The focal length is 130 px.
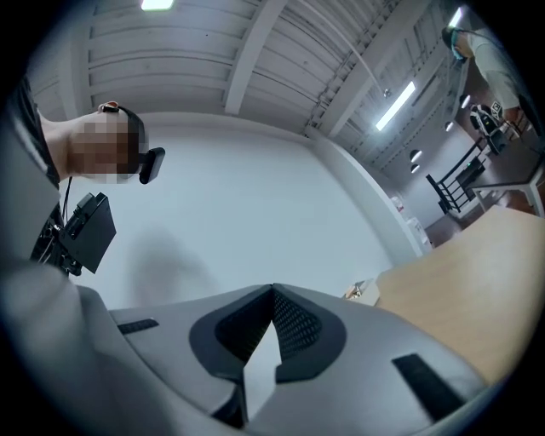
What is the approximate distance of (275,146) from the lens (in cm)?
116.9

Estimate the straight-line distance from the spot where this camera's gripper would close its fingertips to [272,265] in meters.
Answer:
0.416

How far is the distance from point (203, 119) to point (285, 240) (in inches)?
41.82

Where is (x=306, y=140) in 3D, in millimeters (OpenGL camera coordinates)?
(458, 1015, -1578)

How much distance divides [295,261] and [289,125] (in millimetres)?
2011

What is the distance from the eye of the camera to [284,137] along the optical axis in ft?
4.696

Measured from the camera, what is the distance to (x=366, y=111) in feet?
5.890

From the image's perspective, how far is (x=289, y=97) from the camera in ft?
4.434

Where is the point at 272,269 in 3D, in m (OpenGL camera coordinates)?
(0.002, -0.213, -0.488)

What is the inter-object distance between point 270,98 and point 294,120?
53.5cm

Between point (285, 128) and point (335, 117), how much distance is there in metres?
0.771

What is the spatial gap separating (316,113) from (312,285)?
89.45 inches

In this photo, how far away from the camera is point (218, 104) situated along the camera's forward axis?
2.882 ft

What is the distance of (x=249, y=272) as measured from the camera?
16.89 inches

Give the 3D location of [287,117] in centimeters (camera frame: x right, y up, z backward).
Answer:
(22.1, 143.8, -162.4)

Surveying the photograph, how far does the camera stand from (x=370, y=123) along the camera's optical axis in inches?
82.13

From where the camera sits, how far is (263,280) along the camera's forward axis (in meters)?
0.438

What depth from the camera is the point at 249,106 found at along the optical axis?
1.310 metres

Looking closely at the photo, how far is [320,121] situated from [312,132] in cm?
22.8
